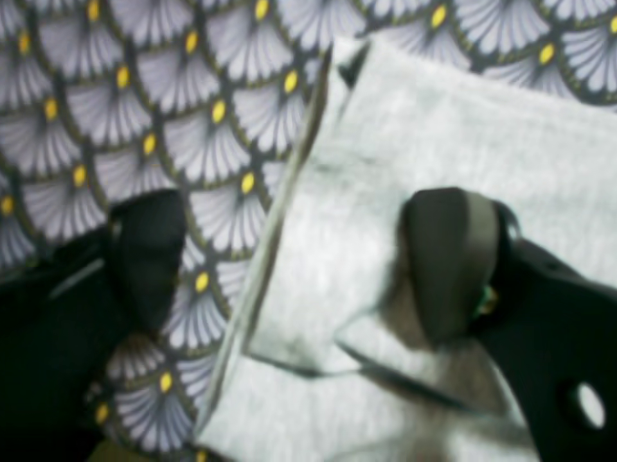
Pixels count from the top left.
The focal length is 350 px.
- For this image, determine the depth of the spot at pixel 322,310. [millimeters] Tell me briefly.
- Maybe 112 millimeters.
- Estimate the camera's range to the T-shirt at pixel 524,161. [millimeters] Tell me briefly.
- Roughly 118 millimeters from the viewpoint.
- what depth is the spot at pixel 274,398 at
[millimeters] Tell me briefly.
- That's 114 millimeters.
